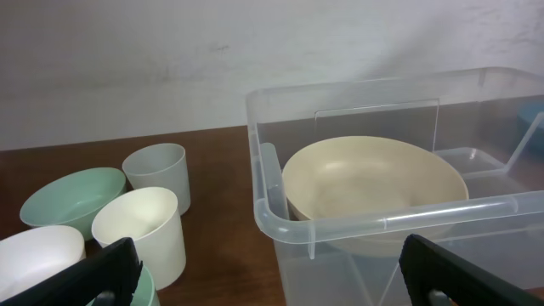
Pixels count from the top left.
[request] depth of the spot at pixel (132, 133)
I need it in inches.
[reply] 23.9 in
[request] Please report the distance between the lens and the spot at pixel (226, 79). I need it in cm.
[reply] 56.9 cm
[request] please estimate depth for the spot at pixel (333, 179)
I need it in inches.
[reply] 15.1 in
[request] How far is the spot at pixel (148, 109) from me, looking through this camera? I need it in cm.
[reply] 58.3 cm
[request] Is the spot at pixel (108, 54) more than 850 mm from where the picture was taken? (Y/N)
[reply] N
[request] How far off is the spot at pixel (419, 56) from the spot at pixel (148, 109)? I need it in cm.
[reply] 59.1 cm
